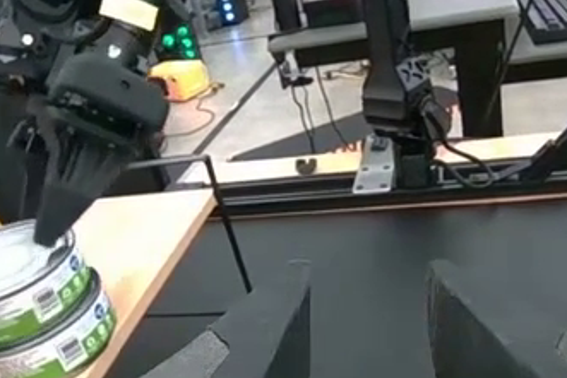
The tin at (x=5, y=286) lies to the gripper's left.
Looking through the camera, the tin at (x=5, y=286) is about 11.6 in away.
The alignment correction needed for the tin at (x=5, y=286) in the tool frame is 7.0 in to the left and 3.5 in down.
